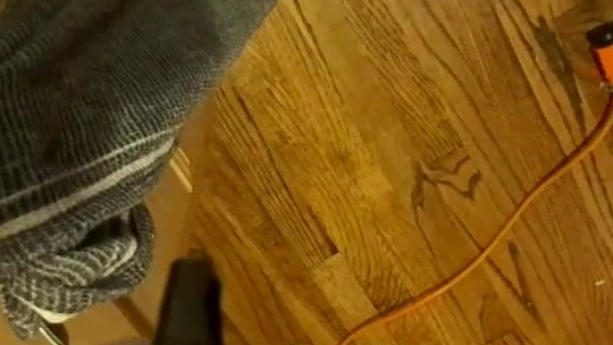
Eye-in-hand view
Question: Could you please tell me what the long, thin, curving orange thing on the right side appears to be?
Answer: An orange cord or cable

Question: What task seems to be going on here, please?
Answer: Possibly handling a cloth; it's not certain

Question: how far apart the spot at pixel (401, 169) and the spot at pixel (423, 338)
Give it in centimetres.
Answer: 29.2 cm

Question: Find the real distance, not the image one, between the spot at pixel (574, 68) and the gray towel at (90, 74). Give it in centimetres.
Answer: 89.0 cm

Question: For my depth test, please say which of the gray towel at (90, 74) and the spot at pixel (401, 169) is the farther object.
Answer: The spot at pixel (401, 169)

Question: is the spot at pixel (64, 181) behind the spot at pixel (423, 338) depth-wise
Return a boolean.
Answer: False

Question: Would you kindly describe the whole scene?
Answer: The view looks down on a wooden floor with visible grain and planks. A dark gray towel with light stripes is bunched up on the left, over or beside a brown surface, with a blurry dark shape near the bottom. An orange cord curves across the floor on the right, leading up to an orange and black object at the edge.

